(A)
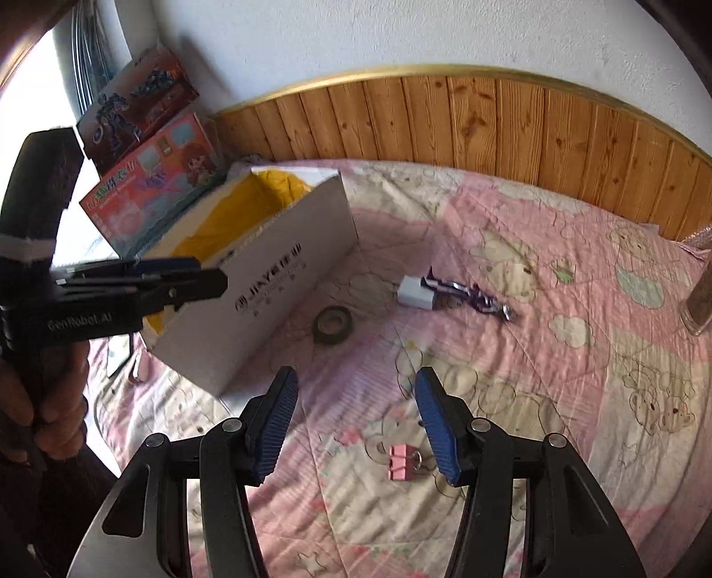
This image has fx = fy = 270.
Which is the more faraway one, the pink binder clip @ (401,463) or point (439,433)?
pink binder clip @ (401,463)
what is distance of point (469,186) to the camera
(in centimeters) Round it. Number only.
45
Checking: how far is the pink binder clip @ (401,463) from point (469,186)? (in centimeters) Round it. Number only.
46
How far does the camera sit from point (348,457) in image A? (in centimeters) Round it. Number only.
22
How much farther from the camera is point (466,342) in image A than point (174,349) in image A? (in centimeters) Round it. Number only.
5
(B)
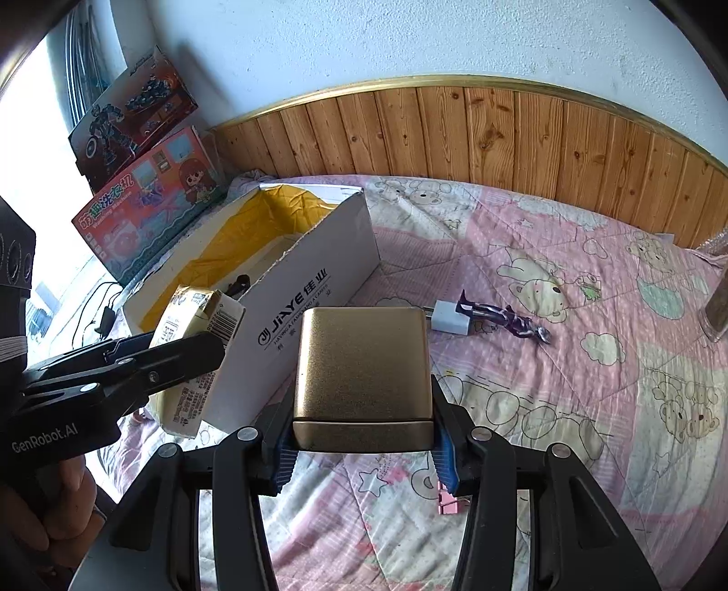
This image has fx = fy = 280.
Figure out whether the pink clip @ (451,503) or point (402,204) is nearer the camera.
pink clip @ (451,503)
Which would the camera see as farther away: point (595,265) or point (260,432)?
point (595,265)
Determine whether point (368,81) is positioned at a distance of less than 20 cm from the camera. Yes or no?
no
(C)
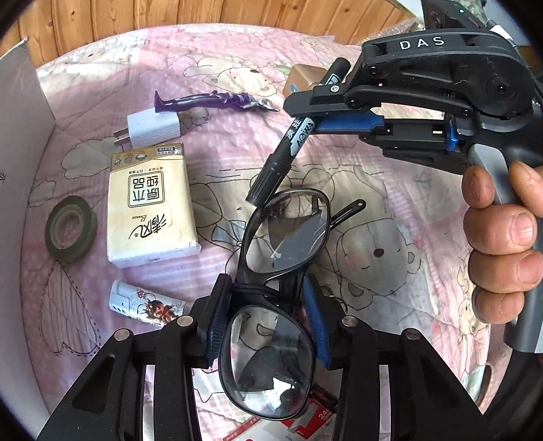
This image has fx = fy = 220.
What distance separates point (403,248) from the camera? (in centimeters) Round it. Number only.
18
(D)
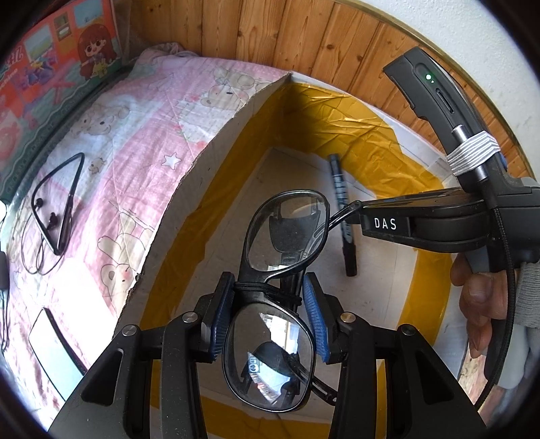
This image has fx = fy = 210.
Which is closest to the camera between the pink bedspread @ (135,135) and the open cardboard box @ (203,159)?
open cardboard box
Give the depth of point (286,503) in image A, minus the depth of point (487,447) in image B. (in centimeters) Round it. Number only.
13
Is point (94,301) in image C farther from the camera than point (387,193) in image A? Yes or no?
no
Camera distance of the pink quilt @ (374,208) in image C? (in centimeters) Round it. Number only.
18
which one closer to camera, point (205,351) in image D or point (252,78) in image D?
point (205,351) in image D
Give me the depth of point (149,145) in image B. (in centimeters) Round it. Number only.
54
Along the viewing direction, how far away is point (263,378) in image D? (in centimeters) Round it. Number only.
8
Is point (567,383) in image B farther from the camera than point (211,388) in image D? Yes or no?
yes
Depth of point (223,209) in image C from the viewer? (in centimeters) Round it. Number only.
15
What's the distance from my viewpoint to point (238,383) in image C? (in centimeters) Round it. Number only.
8
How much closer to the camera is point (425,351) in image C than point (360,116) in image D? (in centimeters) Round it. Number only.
13
